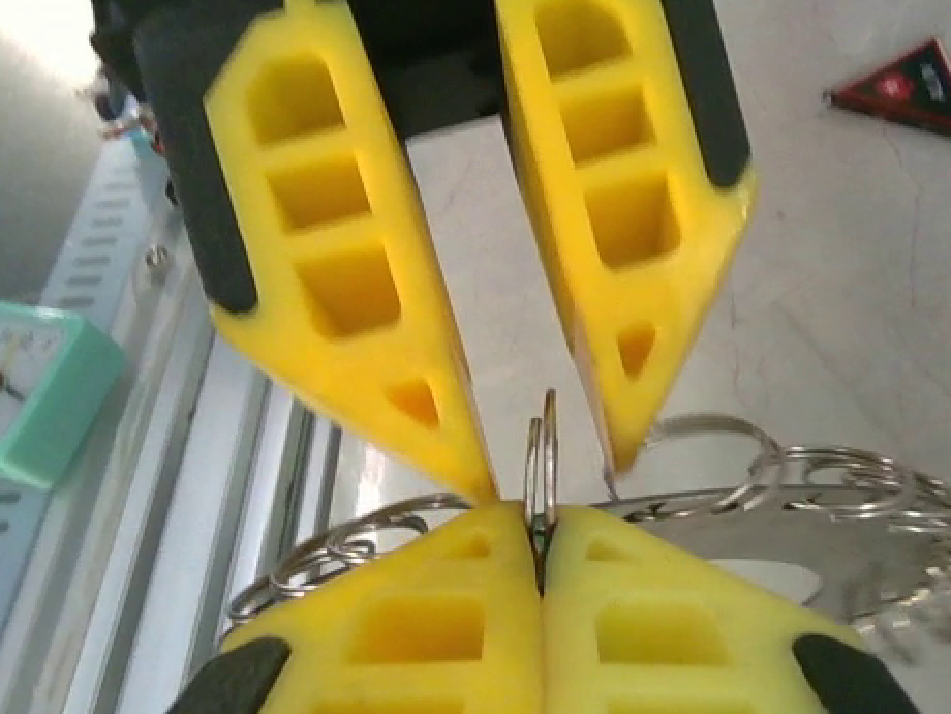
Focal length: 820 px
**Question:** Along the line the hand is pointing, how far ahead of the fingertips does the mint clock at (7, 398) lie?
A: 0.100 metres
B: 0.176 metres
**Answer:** B: 0.176 metres

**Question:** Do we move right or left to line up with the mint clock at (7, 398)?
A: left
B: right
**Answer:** A: left

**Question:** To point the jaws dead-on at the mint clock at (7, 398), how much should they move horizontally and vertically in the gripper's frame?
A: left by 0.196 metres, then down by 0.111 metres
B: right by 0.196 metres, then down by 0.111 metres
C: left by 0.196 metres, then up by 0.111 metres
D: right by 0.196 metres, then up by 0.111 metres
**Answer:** A: left by 0.196 metres, then down by 0.111 metres

